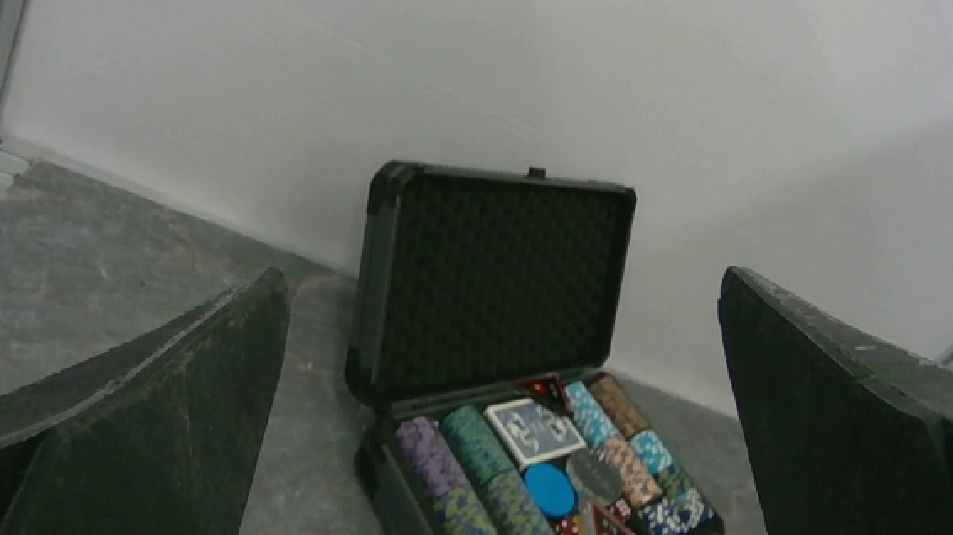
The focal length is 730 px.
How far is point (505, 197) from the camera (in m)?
0.690
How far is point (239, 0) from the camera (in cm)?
68.4
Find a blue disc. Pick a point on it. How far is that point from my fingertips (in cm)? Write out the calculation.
Where the fingertips would meet: at (508, 289), depth ≈ 14.9 cm
Blue disc: at (549, 485), depth ≈ 63.6 cm
Forward = object depth − fingertip depth = 63.6 − 14.9 = 48.7 cm
Right of the fingertips ≈ 2.9 cm
Down from the fingertips ≈ 23.3 cm
Straight-line distance = √(forward² + right² + down²) = √(48.7² + 2.9² + 23.3²) = 54.1 cm
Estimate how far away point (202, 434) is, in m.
0.105
